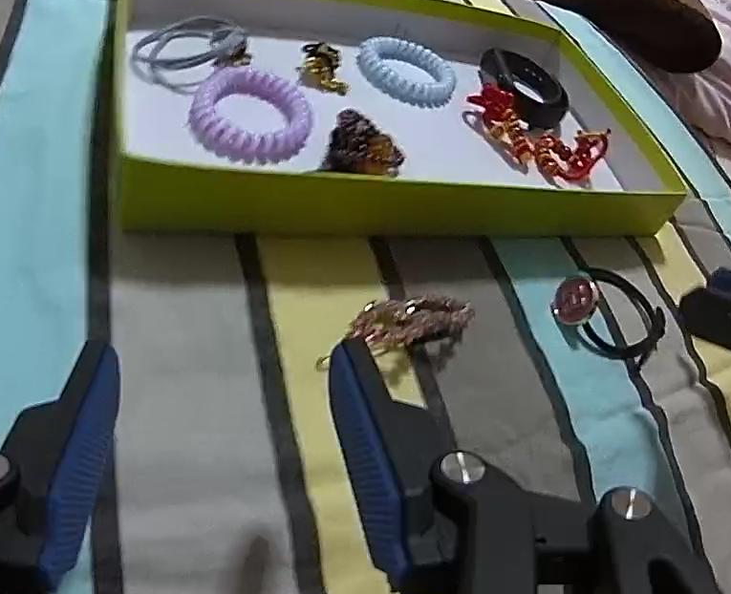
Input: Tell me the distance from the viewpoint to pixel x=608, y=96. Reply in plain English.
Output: 32.5cm, roughly.
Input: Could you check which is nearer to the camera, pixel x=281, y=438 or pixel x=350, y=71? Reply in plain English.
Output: That would be pixel x=281, y=438.
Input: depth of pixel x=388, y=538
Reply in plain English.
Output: Maybe 7.9cm.
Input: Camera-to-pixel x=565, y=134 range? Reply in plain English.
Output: 33.0cm.
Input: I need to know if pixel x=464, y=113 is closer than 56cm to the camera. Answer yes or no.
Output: yes
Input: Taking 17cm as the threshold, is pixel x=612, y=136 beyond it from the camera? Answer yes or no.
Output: yes
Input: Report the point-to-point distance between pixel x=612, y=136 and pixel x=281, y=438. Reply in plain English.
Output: I get 27.2cm.
